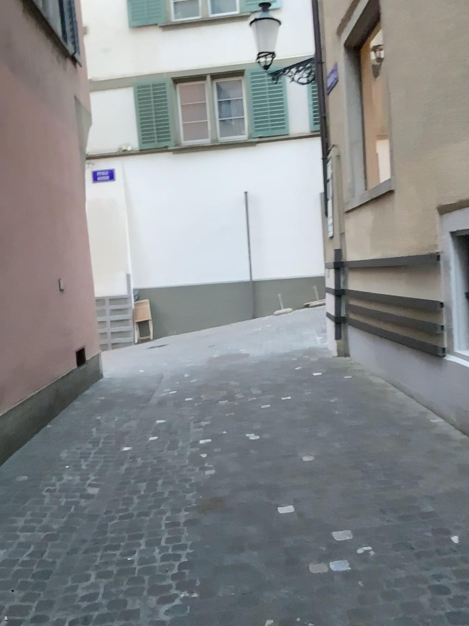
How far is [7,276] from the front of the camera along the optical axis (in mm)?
4914

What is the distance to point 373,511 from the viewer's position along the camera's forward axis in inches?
131

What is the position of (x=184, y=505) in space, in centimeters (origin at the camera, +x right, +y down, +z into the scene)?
(-30, 116, 373)

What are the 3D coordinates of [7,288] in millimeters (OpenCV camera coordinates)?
(-1800, -197, 4902)

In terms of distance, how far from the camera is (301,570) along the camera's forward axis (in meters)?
2.78

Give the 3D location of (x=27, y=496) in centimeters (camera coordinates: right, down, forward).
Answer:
(-134, 119, 399)

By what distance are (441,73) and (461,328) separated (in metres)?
1.89

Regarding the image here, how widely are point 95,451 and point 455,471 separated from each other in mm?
2724

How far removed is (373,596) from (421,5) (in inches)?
166

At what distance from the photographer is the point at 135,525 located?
3.50m

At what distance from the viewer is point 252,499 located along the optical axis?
3684 millimetres

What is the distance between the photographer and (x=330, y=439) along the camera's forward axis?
466 cm

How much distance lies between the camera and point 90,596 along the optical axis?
276cm

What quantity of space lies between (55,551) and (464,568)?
6.65ft

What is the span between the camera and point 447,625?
228 cm

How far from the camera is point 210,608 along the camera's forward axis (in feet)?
8.40
